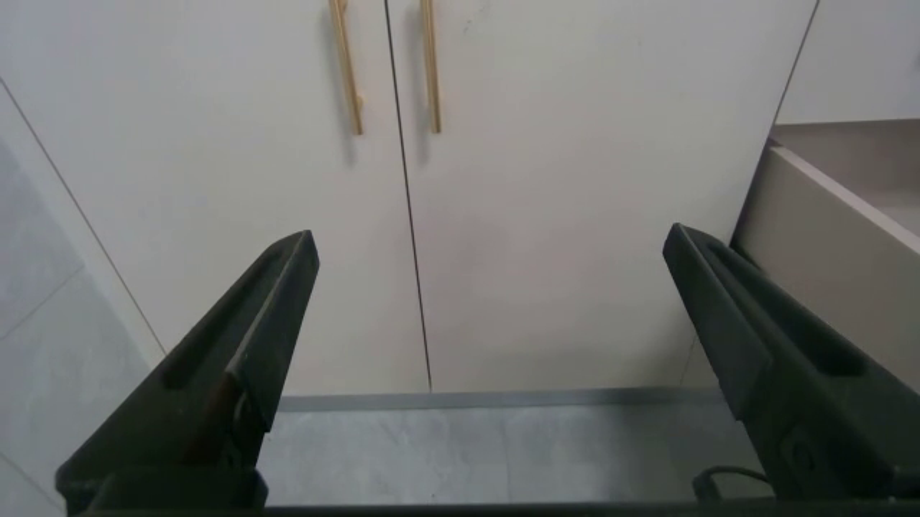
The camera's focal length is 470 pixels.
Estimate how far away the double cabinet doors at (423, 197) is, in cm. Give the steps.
Actual size ≈ 78.4 cm
Edge pixels: (74, 197), (742, 197)
Size in pixels = 742 − 74 = 668 px
Distance = focal length × actual size / size in pixels = 470 × 78.4 / 668 = 55.2 cm
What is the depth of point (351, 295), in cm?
63.1
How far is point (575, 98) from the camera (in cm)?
47.9
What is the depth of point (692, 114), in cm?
49.1
